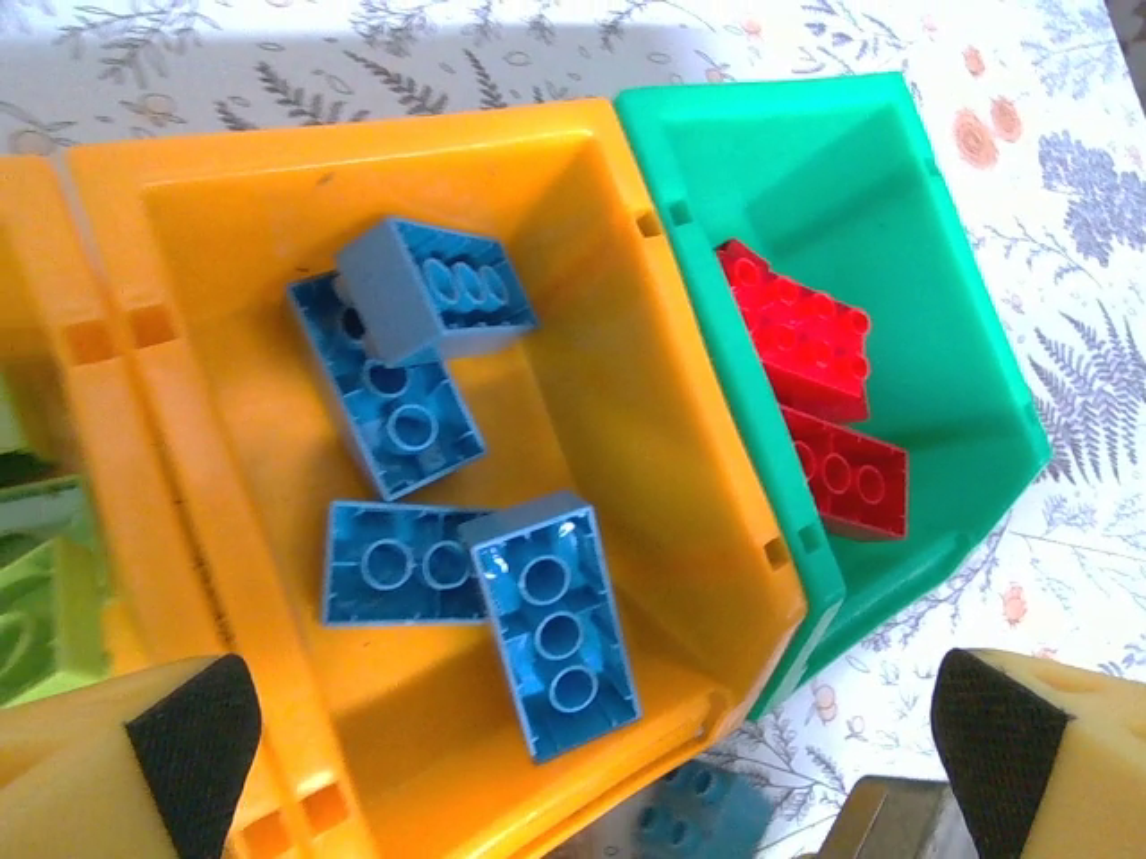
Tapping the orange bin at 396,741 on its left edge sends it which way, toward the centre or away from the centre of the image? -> toward the centre
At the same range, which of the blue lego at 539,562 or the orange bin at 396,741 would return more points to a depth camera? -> the orange bin
